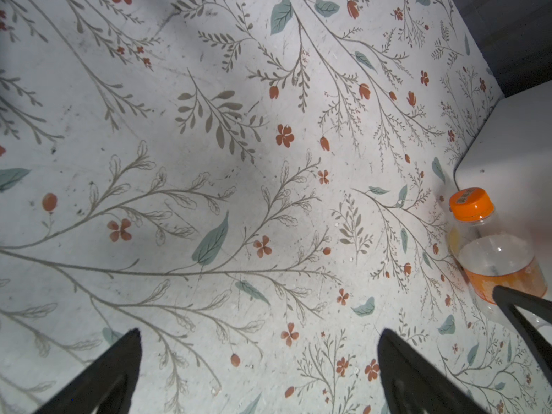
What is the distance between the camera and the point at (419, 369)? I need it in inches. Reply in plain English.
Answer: Looking through the camera, the point at (419, 369) is about 3.0 inches away.
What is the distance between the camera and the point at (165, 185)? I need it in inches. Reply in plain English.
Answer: Looking through the camera, the point at (165, 185) is about 5.4 inches away.
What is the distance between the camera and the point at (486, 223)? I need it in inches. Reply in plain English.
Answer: Looking through the camera, the point at (486, 223) is about 9.6 inches away.
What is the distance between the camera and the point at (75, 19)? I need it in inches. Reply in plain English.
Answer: Looking through the camera, the point at (75, 19) is about 4.7 inches away.
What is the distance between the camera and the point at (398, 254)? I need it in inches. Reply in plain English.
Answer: Looking through the camera, the point at (398, 254) is about 9.4 inches away.
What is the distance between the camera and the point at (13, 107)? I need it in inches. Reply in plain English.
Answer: Looking through the camera, the point at (13, 107) is about 4.1 inches away.
